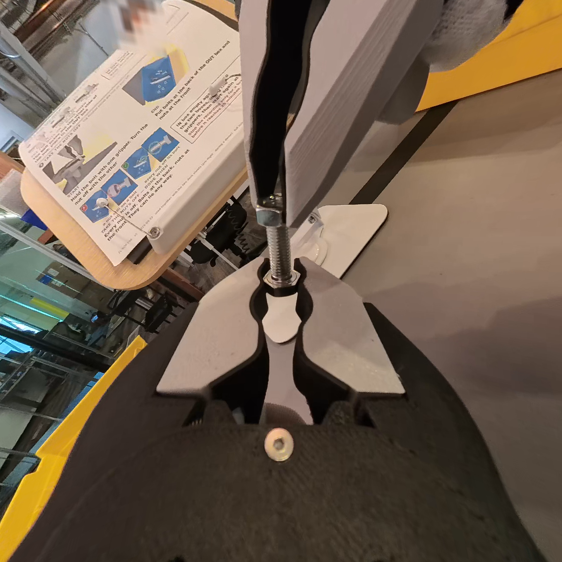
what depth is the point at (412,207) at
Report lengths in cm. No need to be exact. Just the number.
28
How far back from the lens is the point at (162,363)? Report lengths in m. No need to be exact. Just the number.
0.07
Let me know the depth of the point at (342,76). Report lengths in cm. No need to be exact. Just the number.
6
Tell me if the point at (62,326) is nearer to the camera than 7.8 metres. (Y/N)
Y.
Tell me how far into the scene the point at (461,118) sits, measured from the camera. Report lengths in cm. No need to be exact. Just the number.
31
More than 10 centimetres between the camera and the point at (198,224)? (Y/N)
Y.
